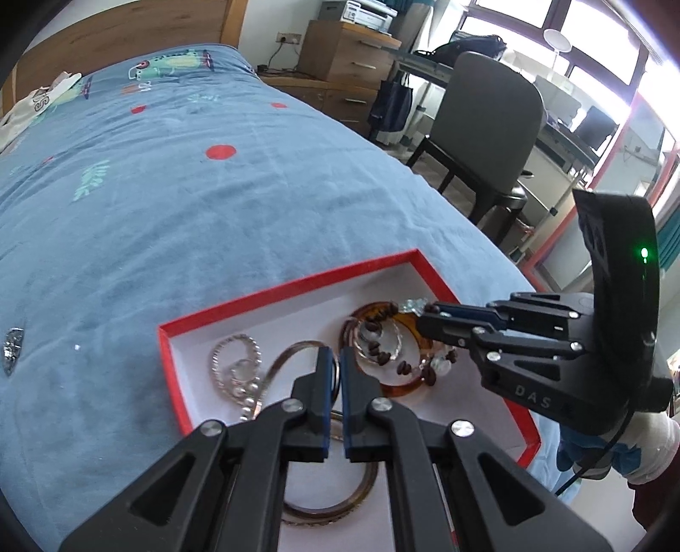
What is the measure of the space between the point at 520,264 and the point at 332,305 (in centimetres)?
153.5

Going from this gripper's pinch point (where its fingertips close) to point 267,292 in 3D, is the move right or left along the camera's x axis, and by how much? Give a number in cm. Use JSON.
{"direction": "left", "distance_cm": 4.2}

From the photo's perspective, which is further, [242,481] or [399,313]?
[399,313]

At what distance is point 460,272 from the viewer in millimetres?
259

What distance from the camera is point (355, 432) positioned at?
0.231 ft

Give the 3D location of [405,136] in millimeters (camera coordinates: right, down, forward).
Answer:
(482, -1048, 1577)

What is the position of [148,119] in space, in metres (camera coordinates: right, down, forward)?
(-0.382, -0.338, 0.341)

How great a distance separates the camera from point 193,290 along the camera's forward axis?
0.576 feet

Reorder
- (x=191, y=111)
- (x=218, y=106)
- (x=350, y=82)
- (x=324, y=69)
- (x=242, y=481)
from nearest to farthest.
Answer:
(x=242, y=481)
(x=191, y=111)
(x=218, y=106)
(x=324, y=69)
(x=350, y=82)

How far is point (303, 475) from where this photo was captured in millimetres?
127

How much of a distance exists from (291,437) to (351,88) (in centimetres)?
175.9

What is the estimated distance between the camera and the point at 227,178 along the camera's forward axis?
0.265 m

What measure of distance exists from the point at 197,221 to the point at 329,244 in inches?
5.06

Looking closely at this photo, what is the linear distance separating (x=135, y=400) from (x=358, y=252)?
219 millimetres

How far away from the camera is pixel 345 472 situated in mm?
134

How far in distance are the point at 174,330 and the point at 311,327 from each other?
0.096m

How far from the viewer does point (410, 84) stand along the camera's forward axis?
1.268m

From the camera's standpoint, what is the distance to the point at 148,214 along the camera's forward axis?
0.205m

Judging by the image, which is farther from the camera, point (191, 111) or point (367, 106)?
point (367, 106)

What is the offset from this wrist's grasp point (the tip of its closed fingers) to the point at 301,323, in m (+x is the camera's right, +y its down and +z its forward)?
(-0.026, -0.008, 0.056)

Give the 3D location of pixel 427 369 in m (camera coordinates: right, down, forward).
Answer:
(0.068, 0.063, 0.179)

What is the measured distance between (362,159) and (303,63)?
155.6 cm

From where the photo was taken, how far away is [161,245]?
7.45 inches

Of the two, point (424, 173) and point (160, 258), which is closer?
point (160, 258)

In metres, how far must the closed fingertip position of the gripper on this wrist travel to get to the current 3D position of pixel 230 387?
0.075

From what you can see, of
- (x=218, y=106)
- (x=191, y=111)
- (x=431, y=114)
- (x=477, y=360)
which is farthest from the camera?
(x=431, y=114)

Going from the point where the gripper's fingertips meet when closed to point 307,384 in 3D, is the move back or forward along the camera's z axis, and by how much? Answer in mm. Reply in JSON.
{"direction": "back", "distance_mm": 38}
